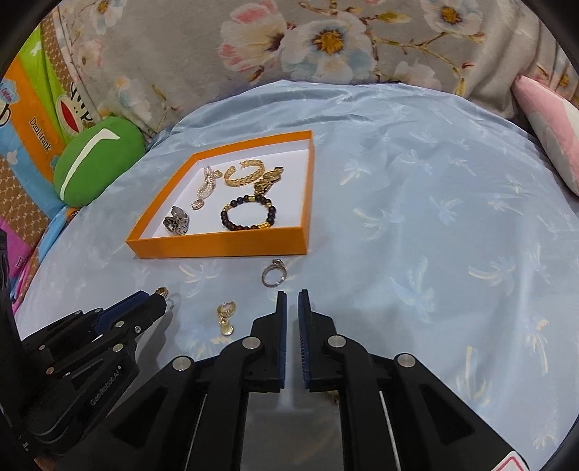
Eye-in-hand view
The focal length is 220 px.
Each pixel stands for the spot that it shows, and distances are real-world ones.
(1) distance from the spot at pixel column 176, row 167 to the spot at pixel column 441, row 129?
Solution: 0.520 m
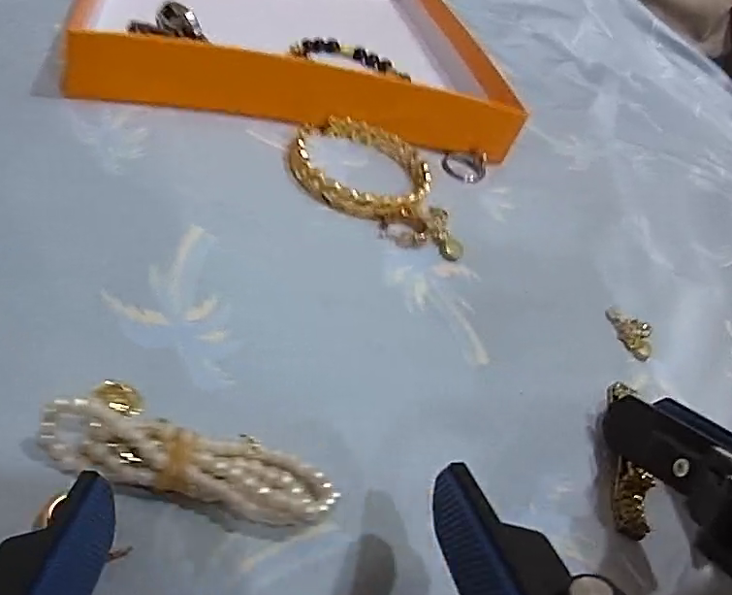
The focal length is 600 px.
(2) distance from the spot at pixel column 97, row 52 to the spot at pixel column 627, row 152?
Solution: 0.334 m
